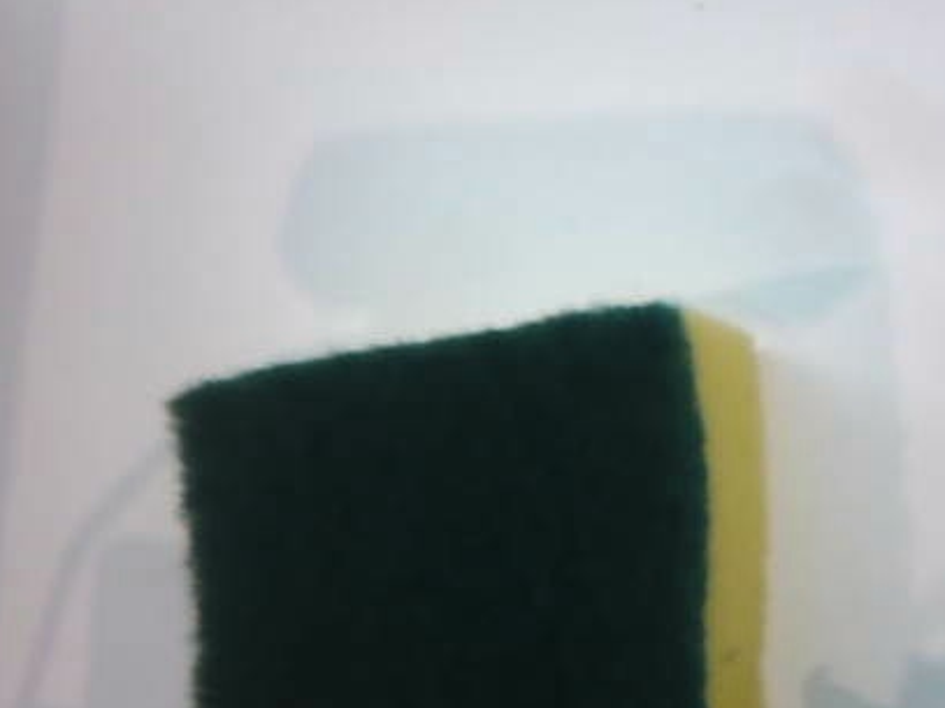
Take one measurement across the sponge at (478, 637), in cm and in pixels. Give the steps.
Real span ≈ 7.1 cm
Edges: (197, 645), (761, 630)
Apparent span = √((761 − 197)² + (645 − 630)²) = 564 px
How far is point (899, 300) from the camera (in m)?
0.130
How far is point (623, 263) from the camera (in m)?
0.146
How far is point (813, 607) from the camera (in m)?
0.130
